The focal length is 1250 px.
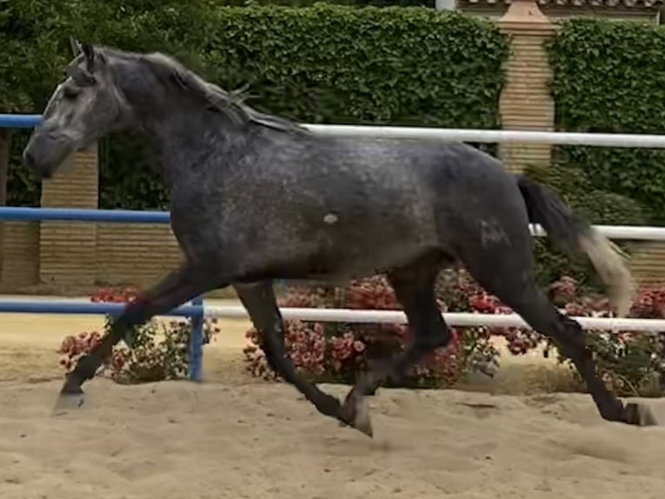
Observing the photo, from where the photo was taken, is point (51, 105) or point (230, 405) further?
point (230, 405)

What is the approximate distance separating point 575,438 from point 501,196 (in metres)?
1.22

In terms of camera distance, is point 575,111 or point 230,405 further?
point 575,111

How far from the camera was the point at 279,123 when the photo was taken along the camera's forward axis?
16.7 ft

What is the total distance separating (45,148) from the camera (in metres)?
4.81

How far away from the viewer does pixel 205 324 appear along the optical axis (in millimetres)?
7535

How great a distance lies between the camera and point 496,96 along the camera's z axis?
15609 millimetres

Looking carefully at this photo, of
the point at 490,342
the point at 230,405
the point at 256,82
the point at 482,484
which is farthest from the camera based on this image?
the point at 256,82

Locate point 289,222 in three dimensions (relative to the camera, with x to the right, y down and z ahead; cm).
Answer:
(-17, -10, 485)

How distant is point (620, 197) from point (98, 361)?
22.8 feet

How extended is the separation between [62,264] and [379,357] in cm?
902

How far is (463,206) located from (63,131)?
1.60m

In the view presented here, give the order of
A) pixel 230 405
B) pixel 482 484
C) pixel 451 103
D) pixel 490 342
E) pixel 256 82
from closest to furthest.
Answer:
pixel 482 484
pixel 230 405
pixel 490 342
pixel 256 82
pixel 451 103

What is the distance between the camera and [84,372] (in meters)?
4.91

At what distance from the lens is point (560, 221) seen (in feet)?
17.3

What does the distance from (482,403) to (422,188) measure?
1778 millimetres

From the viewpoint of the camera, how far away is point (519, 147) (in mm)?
11437

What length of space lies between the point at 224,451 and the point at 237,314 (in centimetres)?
170

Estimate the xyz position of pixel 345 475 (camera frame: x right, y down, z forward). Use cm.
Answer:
(5, 84, 466)

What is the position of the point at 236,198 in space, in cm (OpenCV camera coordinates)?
(-38, -20, 485)

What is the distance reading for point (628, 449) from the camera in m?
5.23

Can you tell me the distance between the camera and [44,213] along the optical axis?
21.3 feet

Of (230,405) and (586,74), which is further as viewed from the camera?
(586,74)
